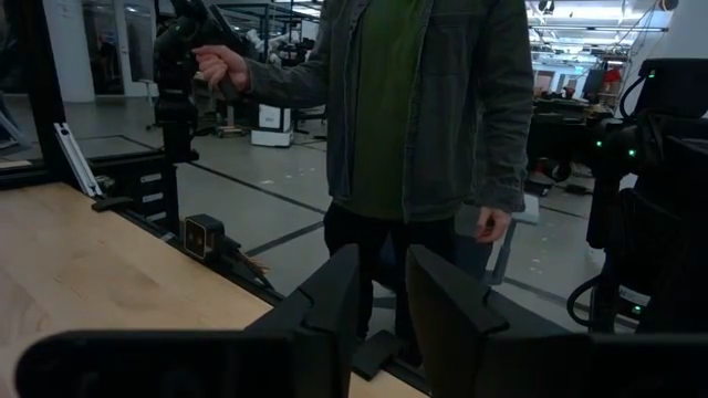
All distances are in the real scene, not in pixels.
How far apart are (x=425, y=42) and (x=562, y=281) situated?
2.037m

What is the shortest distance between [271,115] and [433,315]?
181.66 inches

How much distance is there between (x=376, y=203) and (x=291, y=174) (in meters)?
3.024

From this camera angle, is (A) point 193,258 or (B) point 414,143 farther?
(B) point 414,143

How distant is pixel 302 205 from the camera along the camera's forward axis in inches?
115.79

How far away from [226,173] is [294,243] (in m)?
1.580

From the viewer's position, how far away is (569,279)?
85.72 inches

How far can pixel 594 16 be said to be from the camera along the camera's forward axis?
431.3 cm

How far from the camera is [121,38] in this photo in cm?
514.1

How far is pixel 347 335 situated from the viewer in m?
0.078

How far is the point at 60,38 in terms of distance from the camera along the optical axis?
15.409 feet

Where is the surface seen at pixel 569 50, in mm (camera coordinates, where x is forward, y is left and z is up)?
(4469, -2678, 1915)

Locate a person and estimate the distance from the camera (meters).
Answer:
[426, 111], 0.649 meters

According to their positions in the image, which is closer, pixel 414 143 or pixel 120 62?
pixel 414 143

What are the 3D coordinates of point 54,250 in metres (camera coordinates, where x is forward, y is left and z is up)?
(0.454, 0.387, -0.062)

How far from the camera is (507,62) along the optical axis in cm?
60.0

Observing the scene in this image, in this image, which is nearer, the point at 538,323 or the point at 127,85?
the point at 538,323

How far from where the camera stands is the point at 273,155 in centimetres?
432.3
